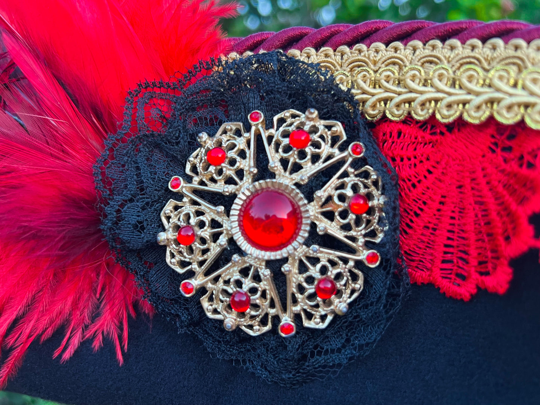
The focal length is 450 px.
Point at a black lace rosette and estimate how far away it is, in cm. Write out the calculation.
Pixel: (181, 144)
Opposite edges: (160, 84), (362, 354)
Apparent size = √((362 - 160)² + (354 - 84)²) = 337 px
Actual size ≈ 9.1 cm
Depth = focal length × actual size / apparent size = 450 × 9.1 / 337 = 12.2 cm
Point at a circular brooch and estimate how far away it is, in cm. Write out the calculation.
Pixel: (275, 221)
Opposite edges: (206, 312), (343, 129)
Apparent size = √((343 - 206)² + (312 - 129)²) = 229 px
Actual size ≈ 6.1 cm
Depth = focal length × actual size / apparent size = 450 × 6.1 / 229 = 12.0 cm
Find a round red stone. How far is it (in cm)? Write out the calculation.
Pixel: (270, 220)
Opposite edges: (240, 219), (300, 221)
Apparent size = √((300 - 240)² + (221 - 219)²) = 60 px
Actual size ≈ 1.6 cm
Depth = focal length × actual size / apparent size = 450 × 1.6 / 60 = 12.0 cm
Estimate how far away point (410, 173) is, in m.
0.120
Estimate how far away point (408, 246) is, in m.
0.123
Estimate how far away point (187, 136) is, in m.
0.125
